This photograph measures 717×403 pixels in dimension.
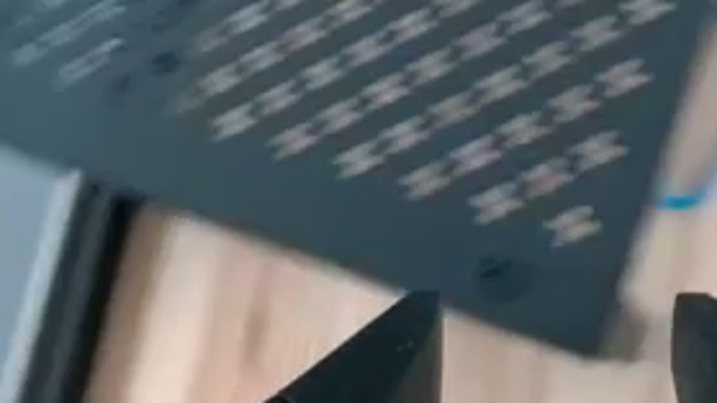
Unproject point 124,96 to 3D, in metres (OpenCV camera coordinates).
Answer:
(-0.054, -0.025, 0.206)

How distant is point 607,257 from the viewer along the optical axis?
6.05 inches

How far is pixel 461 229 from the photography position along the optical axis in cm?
16.7

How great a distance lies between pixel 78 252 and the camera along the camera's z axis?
35.9cm

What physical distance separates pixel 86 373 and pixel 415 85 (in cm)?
23.3

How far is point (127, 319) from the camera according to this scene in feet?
1.168

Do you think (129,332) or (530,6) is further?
(129,332)

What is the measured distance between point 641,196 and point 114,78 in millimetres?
127

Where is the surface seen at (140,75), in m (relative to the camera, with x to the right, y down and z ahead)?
(-0.050, -0.030, 0.206)

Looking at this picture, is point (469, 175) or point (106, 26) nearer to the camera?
point (469, 175)

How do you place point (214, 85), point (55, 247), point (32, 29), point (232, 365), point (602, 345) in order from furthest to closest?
point (55, 247) → point (232, 365) → point (32, 29) → point (214, 85) → point (602, 345)

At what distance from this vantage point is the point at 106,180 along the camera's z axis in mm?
202

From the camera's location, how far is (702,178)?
0.280m

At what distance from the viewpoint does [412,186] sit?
17.3 centimetres

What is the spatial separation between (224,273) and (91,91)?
145 mm

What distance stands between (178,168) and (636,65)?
10.3 centimetres

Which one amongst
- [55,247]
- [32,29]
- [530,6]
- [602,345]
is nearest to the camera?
[602,345]

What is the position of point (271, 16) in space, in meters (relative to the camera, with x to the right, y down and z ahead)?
(-0.019, -0.043, 0.196)

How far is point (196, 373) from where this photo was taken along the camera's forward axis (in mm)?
338

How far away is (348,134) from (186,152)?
0.039 meters

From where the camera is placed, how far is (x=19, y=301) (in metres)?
0.411

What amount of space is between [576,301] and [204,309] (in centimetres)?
21.6

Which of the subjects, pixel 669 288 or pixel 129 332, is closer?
pixel 669 288
